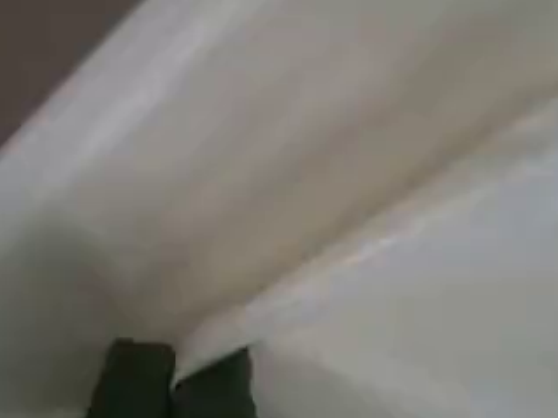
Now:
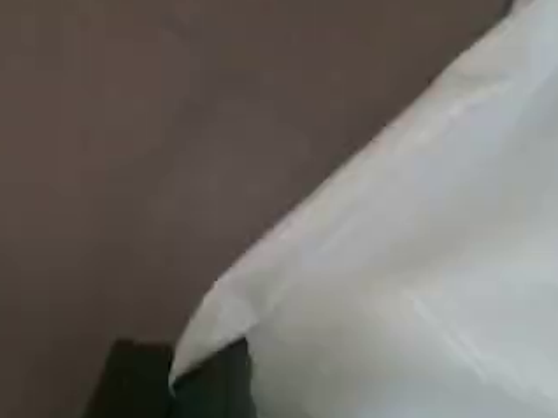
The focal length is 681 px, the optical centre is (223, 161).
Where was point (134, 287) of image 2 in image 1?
out of view
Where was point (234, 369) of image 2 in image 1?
on the gripper
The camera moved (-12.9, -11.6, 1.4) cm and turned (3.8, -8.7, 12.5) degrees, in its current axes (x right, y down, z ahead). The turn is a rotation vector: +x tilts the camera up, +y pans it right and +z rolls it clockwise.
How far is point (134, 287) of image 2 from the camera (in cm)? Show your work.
Same point in image 1: out of view, so can't triangulate
Depth by eye ≈ 18.7 cm
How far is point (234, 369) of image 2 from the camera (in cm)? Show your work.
Same point in image 1: it moves with the camera, so can't triangulate
Depth by eye ≈ 13.1 cm
